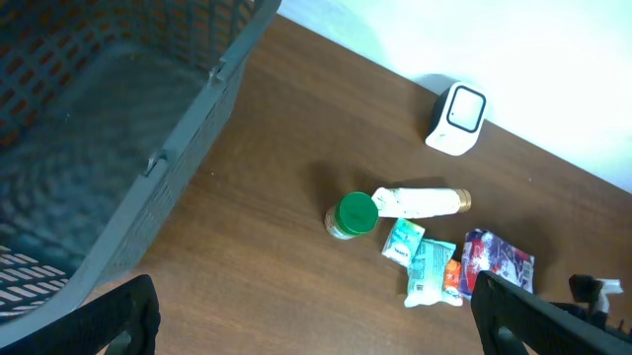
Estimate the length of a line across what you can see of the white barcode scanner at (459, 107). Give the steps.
Physical size ≈ 14.4 cm
Edge pixels: (445, 152), (468, 84)
Size in pixels = √((468 - 445)² + (152 - 84)²) = 72 px
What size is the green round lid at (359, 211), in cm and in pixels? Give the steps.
Physical size ≈ 6.9 cm
Edge pixels: (342, 229), (372, 199)
Size in pixels = √((372 - 342)² + (229 - 199)²) = 42 px
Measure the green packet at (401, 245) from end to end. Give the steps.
Physical size ≈ 7.5 cm
Edge pixels: (394, 260), (412, 223)
Size in pixels = √((412 - 394)² + (260 - 223)²) = 41 px
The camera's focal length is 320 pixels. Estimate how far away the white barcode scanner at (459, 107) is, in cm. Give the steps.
Distance = focal length · physical size / size in pixels = 320 · 14.4 / 72 = 64.0 cm
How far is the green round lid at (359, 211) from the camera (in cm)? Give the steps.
Distance = focal length · physical size / size in pixels = 320 · 6.9 / 42 = 52.6 cm
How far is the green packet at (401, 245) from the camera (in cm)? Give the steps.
Distance = focal length · physical size / size in pixels = 320 · 7.5 / 41 = 58.5 cm
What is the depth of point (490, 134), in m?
0.751
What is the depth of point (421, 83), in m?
0.734
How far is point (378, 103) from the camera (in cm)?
69.1
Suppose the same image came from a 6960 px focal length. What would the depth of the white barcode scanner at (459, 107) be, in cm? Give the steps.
Distance = focal length · physical size / size in pixels = 6960 · 14.4 / 72 = 1392.0 cm
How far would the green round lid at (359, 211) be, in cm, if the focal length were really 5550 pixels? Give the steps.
Distance = focal length · physical size / size in pixels = 5550 · 6.9 / 42 = 911.8 cm
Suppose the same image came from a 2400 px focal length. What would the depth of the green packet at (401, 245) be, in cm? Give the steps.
Distance = focal length · physical size / size in pixels = 2400 · 7.5 / 41 = 439.0 cm
